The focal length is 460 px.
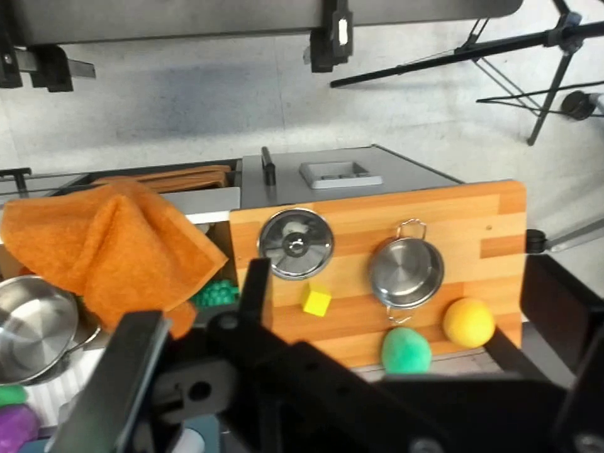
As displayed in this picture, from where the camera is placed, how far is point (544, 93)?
1.048 meters

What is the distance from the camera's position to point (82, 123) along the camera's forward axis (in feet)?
3.349

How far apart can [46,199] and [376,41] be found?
74.7cm

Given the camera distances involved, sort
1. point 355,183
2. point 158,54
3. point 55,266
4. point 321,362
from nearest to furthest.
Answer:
point 321,362 < point 55,266 < point 355,183 < point 158,54

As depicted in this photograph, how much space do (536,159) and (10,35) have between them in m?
1.107

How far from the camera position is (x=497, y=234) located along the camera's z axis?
0.593m

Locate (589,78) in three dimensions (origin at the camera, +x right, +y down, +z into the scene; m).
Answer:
(0.692, -0.357, 1.077)

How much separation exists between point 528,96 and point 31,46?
0.989 meters

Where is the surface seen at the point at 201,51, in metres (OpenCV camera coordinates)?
(-0.213, -0.371, 0.996)

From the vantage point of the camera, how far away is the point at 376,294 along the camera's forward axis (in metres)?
0.585

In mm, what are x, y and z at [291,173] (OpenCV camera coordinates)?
(-17, -90, 782)

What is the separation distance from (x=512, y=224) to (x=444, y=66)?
59.0cm

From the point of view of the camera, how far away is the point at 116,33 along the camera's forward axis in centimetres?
38.8

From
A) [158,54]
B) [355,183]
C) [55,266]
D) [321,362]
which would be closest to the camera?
[321,362]

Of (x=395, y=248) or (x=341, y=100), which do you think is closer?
(x=395, y=248)

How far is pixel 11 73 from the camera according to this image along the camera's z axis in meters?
0.364

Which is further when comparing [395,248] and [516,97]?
[516,97]

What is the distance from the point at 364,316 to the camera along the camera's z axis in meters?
0.615

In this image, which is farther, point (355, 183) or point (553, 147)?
point (553, 147)

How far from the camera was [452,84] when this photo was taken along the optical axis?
1062mm

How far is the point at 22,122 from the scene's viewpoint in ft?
3.315

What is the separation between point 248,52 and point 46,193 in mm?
491

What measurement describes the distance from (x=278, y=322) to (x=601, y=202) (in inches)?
39.71
